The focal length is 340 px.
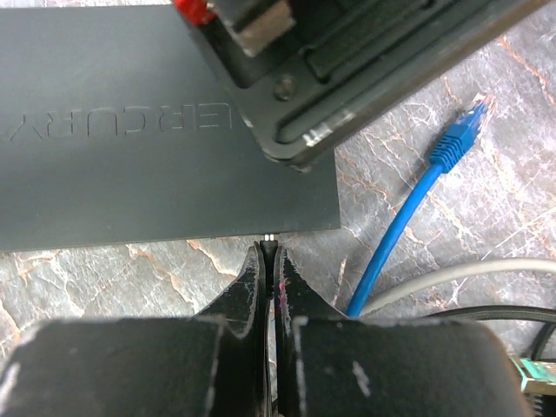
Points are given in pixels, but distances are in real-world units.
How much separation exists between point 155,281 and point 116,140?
0.07m

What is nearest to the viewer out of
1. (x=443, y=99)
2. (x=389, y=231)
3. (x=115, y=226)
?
(x=115, y=226)

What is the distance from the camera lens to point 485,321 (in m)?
0.16

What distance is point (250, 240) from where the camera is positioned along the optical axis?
160 millimetres

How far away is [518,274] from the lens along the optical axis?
0.17 metres

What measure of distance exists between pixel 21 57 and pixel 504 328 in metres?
0.25

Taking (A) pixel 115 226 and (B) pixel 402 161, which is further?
(B) pixel 402 161

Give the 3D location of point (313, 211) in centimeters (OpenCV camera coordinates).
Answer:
(1.5, 0.1, 13.7)

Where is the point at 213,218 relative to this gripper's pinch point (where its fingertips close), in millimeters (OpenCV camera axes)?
(-23, -17, -14)

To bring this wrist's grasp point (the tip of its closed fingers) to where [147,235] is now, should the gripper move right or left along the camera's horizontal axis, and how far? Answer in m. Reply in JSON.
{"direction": "left", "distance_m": 0.049}

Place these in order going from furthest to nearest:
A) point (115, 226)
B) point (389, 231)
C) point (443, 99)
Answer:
point (443, 99), point (389, 231), point (115, 226)

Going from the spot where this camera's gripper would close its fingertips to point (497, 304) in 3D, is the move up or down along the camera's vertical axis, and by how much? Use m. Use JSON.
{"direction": "down", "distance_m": 0.026}

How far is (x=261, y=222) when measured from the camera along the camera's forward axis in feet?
0.44

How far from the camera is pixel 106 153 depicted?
0.13m

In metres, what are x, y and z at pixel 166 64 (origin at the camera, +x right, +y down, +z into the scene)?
(-0.045, -0.059, 0.138)

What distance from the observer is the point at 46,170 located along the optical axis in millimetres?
132

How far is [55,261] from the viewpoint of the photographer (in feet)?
0.50

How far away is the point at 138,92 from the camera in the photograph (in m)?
0.14

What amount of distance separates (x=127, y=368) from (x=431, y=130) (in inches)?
6.94

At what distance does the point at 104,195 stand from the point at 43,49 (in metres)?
0.07

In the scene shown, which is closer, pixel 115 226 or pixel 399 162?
pixel 115 226

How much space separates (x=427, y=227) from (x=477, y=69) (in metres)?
0.09

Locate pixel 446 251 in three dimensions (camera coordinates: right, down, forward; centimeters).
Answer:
(8.4, 2.1, 16.6)

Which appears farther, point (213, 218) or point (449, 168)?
point (449, 168)

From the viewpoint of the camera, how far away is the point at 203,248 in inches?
6.23

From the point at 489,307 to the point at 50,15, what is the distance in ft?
0.75

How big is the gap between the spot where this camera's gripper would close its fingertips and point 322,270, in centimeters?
2.8
